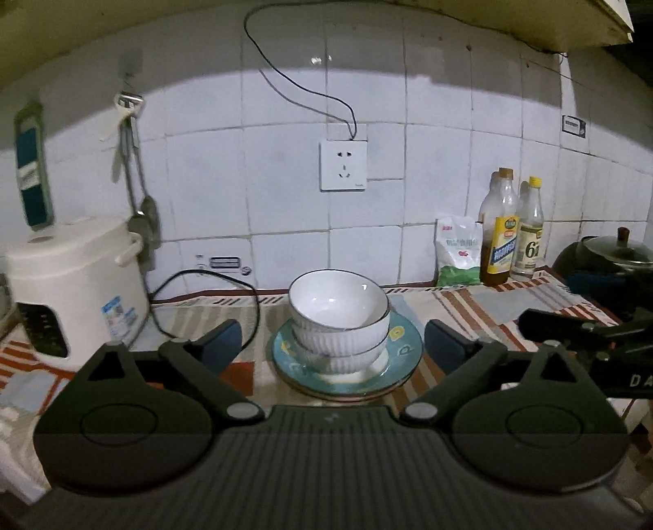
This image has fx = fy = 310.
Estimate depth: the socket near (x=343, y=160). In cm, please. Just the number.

54.7

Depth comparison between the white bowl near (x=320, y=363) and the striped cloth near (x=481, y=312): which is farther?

striped cloth

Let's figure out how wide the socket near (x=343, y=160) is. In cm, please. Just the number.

8.8

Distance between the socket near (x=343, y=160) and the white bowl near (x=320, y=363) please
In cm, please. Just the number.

36.6

